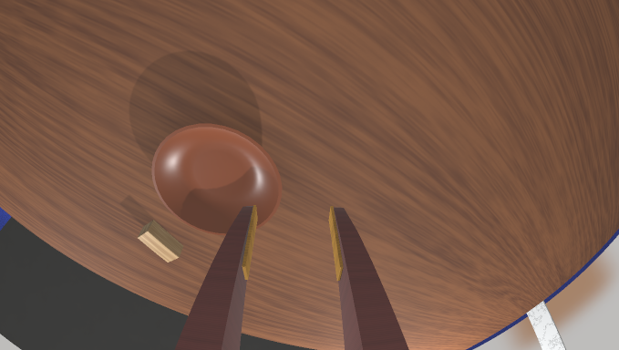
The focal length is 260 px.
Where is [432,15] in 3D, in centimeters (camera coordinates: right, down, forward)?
(10.1, -13.1, 17.0)

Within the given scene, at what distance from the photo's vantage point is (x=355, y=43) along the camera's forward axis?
18.5 centimetres

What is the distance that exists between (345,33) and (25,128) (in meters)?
0.397

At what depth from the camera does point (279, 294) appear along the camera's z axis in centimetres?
37.3

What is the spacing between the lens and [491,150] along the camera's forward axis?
0.243m

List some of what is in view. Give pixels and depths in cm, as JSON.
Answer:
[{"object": "bowl", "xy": [214, 177], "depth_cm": 24.4}, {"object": "block", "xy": [160, 241], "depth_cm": 27.2}]

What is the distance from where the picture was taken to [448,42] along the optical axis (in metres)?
0.182

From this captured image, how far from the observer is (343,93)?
20.9 centimetres

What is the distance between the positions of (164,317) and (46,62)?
28.51 inches

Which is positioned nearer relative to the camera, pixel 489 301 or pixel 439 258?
pixel 439 258

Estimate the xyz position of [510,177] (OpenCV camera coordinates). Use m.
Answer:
(0.256, -0.001, 0.265)

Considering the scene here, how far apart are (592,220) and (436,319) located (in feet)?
1.518

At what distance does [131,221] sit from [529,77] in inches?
19.54

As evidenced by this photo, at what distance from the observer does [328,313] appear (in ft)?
1.372

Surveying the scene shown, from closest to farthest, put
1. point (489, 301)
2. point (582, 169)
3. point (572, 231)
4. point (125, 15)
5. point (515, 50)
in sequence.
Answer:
point (125, 15), point (515, 50), point (582, 169), point (572, 231), point (489, 301)

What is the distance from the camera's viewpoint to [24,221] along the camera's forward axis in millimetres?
277

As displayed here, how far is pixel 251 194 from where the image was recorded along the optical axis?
255mm

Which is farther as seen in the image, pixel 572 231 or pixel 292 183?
pixel 572 231
